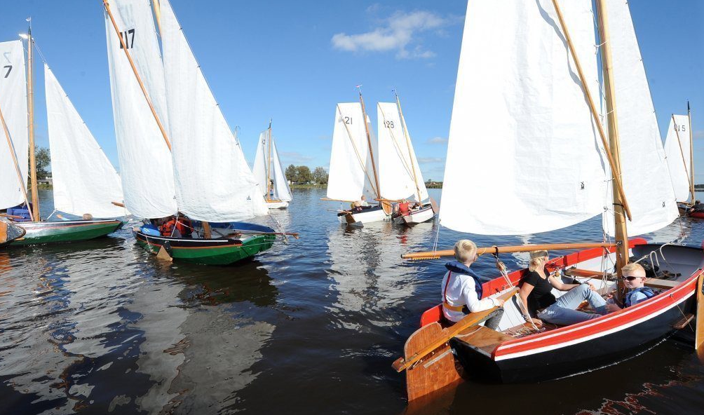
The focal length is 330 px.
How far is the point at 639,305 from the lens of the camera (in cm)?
585

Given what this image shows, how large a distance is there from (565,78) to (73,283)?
17708 mm

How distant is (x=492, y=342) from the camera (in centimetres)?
543

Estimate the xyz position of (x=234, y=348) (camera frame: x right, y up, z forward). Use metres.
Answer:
(-2.71, -3.27, 7.61)

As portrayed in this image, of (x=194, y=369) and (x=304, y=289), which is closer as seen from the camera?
(x=194, y=369)

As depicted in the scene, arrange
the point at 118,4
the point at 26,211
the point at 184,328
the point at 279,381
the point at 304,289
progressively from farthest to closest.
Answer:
the point at 26,211 → the point at 118,4 → the point at 304,289 → the point at 184,328 → the point at 279,381

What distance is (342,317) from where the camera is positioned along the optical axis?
9.35 metres

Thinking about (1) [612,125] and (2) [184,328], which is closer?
(1) [612,125]

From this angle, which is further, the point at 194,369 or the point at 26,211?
the point at 26,211

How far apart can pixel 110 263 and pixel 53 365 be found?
1133 cm

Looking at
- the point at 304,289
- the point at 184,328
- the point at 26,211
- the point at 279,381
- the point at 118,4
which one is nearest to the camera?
the point at 279,381

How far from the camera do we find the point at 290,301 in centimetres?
1074

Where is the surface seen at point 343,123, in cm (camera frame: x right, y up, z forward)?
(-81, 849, 3351)

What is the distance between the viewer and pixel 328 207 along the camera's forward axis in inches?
2217

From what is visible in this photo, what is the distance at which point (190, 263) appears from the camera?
51.0 ft

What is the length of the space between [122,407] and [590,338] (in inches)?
314

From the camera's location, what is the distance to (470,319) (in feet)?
17.8

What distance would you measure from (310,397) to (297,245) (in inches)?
631

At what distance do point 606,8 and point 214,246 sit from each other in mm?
14432

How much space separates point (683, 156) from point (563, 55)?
131ft

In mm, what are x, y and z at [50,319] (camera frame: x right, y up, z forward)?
(-8673, -3220, 9476)

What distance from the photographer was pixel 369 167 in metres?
34.8

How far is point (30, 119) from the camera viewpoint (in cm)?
2076
